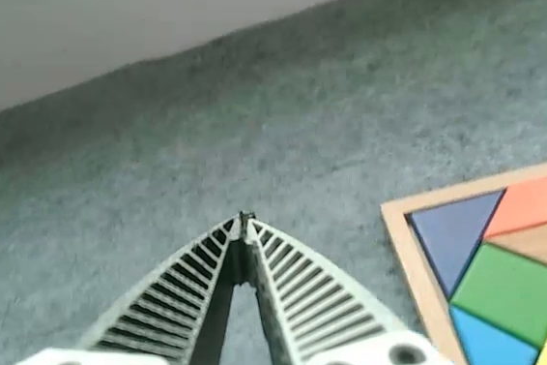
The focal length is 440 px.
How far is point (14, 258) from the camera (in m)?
0.296
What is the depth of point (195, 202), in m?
0.284
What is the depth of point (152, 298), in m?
0.093
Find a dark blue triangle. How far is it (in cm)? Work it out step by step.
Position in the image: (449, 229)
Opposite edges: (413, 213), (477, 245)
Size in the image = sqrt((477 - 413)^2 + (245 - 213)^2) = 72 px
True size: about 3.3 cm
Depth = focal length * true size / size in the image = 440 * 3.3 / 72 = 20.2 cm
